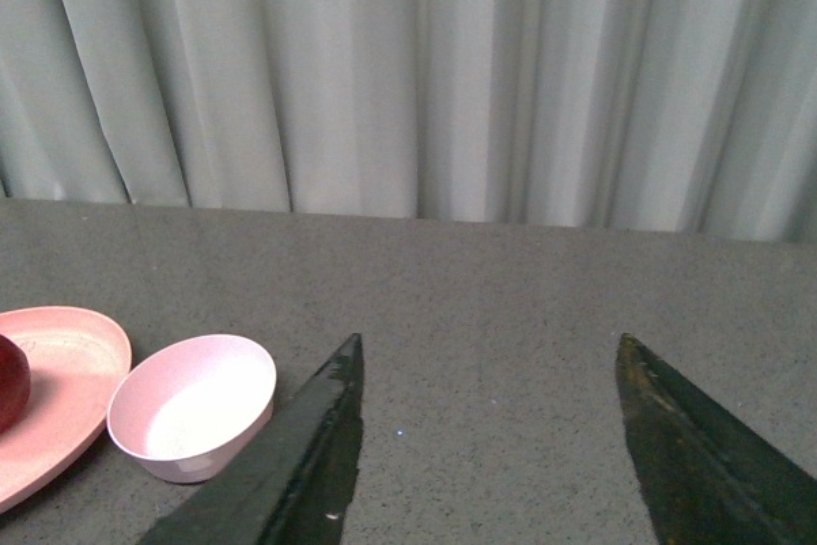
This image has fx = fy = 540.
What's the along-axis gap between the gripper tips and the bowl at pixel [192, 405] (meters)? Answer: 0.236
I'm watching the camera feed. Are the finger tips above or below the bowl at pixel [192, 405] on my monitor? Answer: above
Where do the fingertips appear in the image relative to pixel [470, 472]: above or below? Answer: above
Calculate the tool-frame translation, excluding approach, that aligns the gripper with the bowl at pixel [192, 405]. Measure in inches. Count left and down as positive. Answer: +8.3, +11.2
